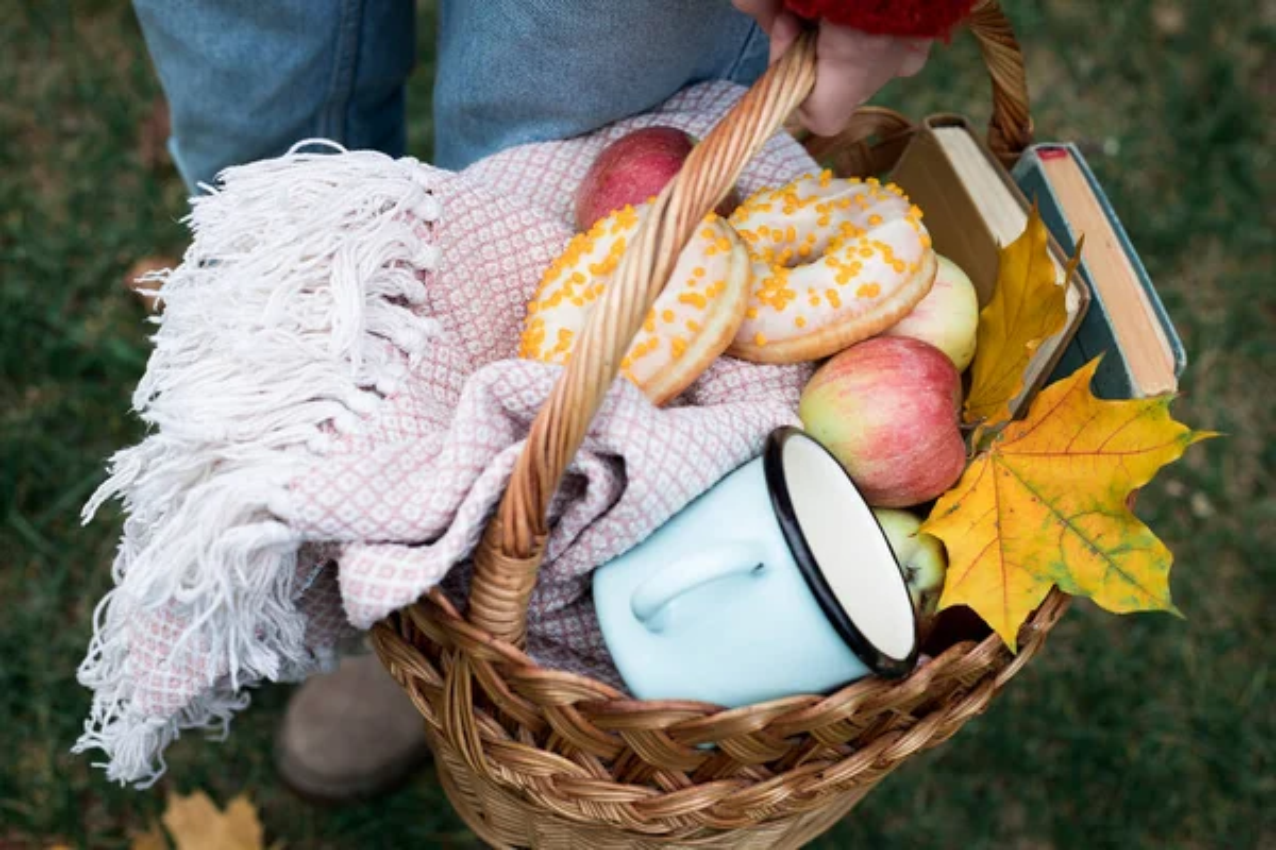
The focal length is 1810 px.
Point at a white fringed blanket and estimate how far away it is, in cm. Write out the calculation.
Pixel: (371, 421)
Edges: (84, 664), (792, 141)
Size in the image = √((792 - 84)² + (664 - 141)²) = 880 px
Actual size ≈ 33.4 cm
Distance = focal length · actual size / size in the image = 1810 · 33.4 / 880 = 68.7 cm
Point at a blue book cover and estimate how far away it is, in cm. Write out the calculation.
Pixel: (1098, 311)
Edges: (1043, 145), (1140, 394)
Size in the image = √((1140 - 1043)² + (394 - 145)²) = 267 px
Actual size ≈ 11.4 cm
Distance = focal length · actual size / size in the image = 1810 · 11.4 / 267 = 77.3 cm
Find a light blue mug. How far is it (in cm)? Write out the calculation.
Pixel: (760, 589)
Edges: (602, 632), (887, 551)
Size in the image = √((887 - 602)² + (632 - 551)²) = 296 px
Actual size ≈ 10.6 cm
Distance = focal length · actual size / size in the image = 1810 · 10.6 / 296 = 64.8 cm
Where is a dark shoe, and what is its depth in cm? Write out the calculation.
Pixel: (349, 734)
Edges: (281, 776), (409, 700)
Size in the image = √((409 - 281)² + (776 - 700)²) = 149 px
Actual size ≈ 7.8 cm
Distance = focal length · actual size / size in the image = 1810 · 7.8 / 149 = 94.8 cm
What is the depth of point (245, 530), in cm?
63.9
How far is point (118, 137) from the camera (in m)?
1.170
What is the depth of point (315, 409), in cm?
67.6
